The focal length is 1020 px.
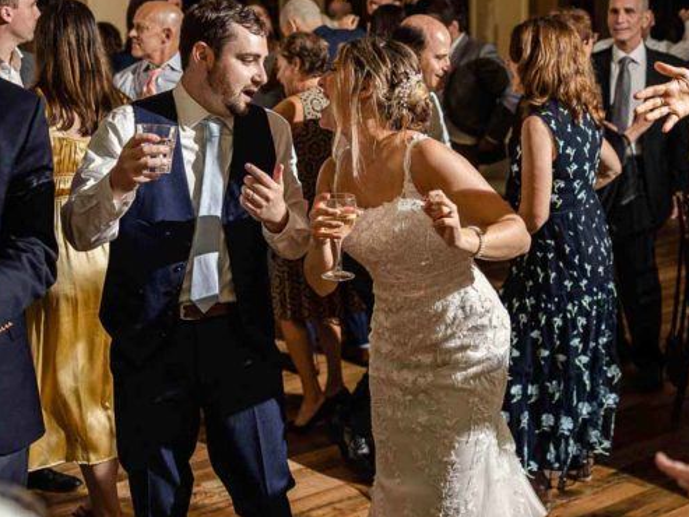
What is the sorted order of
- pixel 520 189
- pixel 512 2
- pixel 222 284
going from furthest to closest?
pixel 512 2 > pixel 520 189 > pixel 222 284

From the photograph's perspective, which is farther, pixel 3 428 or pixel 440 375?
pixel 440 375

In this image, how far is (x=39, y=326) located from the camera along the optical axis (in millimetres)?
3515

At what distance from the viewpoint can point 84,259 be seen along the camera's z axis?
3.48 m

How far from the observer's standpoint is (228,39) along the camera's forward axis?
246cm

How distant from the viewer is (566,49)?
11.6 ft

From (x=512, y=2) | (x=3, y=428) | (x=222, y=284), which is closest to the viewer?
(x=3, y=428)

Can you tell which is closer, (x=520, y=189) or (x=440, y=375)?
(x=440, y=375)

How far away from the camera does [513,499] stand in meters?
2.75

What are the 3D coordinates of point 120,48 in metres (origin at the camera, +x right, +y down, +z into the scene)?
(-1.40, -1.32, 6.22)

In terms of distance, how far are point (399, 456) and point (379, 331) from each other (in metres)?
0.33

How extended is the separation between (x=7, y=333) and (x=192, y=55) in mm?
845

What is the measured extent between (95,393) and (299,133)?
1.49 m

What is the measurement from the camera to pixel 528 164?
340 centimetres

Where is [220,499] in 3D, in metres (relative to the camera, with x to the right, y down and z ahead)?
(-0.47, 0.89, 3.81)

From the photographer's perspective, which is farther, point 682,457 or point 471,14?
point 471,14

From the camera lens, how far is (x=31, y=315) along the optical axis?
348 cm

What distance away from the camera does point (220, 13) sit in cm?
247

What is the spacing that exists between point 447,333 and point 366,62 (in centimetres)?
74

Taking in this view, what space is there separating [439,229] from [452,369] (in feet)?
1.27

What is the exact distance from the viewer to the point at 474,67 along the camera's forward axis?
5.20m

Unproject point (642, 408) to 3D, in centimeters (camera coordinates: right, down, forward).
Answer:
(132, 66, 466)

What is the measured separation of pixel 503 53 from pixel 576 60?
334 inches
